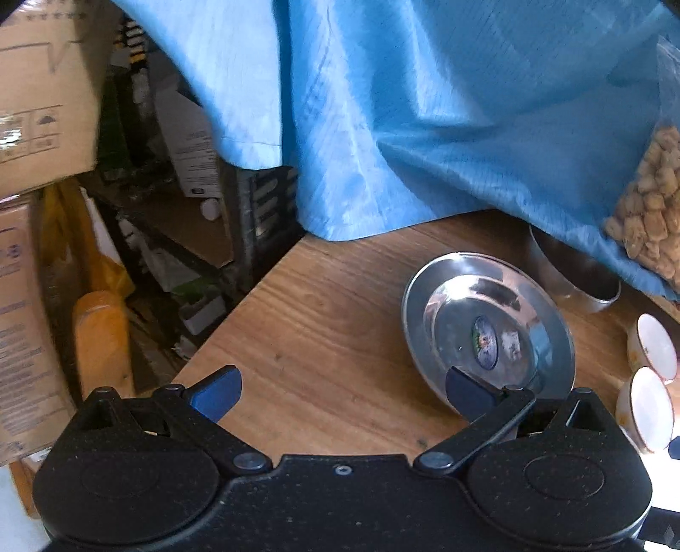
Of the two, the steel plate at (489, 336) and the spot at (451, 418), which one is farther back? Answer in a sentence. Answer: In terms of distance to the camera, between the steel plate at (489, 336) and the spot at (451, 418) the larger belongs to the steel plate at (489, 336).
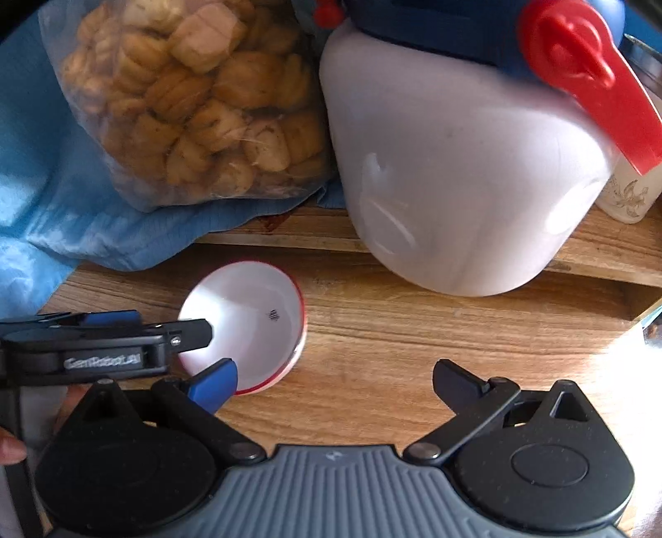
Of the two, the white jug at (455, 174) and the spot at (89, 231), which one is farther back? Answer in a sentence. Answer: In terms of distance to the camera, between the white jug at (455, 174) and the spot at (89, 231) the larger belongs to the spot at (89, 231).
